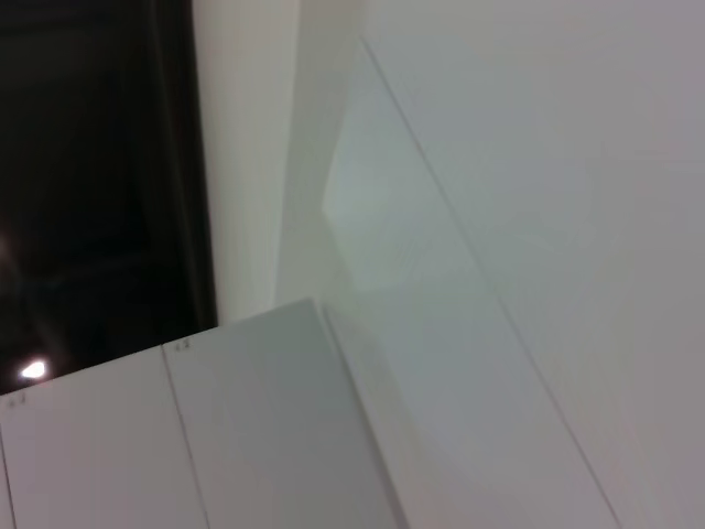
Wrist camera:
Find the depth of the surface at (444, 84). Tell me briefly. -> 0.71 meters, roughly.
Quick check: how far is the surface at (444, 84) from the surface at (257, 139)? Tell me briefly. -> About 1.04 meters apart.
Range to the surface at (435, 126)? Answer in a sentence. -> I'd estimate 0.76 meters.
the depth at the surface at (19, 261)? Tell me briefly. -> 3.56 meters from the camera.
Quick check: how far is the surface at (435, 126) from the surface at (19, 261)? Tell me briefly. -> Somewhere around 3.38 meters.
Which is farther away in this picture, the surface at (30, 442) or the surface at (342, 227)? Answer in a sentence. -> The surface at (30, 442) is the more distant one.
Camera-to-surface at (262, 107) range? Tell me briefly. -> Looks like 1.54 meters.
